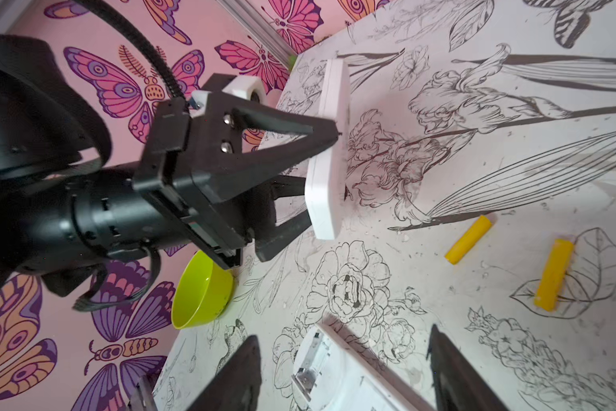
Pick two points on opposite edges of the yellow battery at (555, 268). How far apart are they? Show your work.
True size ~ 4.3 cm
Endpoints: (542, 308), (565, 240)
Apparent size = sqrt((565 - 542)**2 + (308 - 240)**2) = 72 px
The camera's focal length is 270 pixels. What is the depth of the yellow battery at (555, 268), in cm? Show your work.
Depth = focal length * true size / apparent size = 270 * 4.3 / 72 = 16.1 cm
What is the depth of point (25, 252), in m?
0.145
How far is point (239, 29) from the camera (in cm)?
62.8
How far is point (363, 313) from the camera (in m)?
0.255
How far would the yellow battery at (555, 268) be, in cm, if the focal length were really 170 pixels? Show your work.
Depth = focal length * true size / apparent size = 170 * 4.3 / 72 = 10.2 cm
